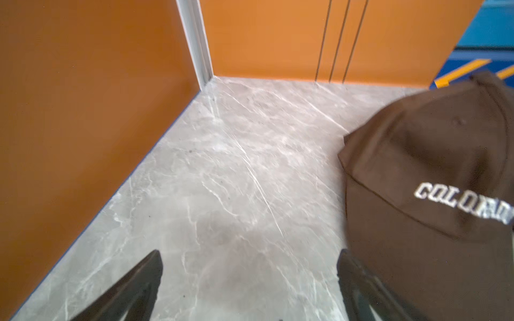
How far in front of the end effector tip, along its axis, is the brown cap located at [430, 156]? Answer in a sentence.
The fingertips would draw level with the brown cap located at [430, 156] after a forward move of 0.102m.

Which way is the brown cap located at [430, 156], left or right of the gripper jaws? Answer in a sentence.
Relative to the end effector, the brown cap located at [430, 156] falls on the right.

